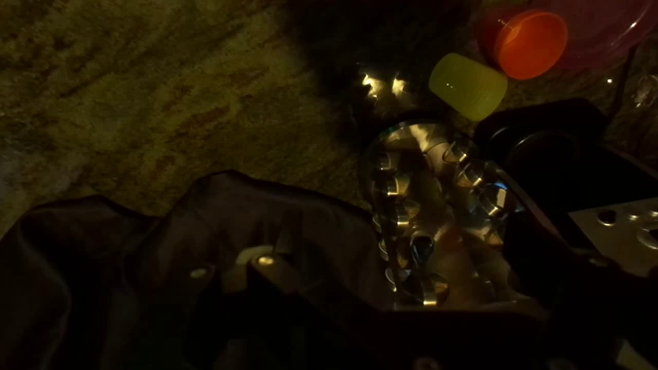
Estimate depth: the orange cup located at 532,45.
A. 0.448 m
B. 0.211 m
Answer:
A.
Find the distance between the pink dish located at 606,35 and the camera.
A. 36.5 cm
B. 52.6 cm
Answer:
B.
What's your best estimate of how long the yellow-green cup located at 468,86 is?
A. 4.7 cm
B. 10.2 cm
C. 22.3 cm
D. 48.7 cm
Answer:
B.
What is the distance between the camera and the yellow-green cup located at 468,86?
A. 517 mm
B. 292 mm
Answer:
A.
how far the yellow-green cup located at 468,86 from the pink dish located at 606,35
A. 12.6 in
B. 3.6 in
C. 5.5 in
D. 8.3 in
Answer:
D.
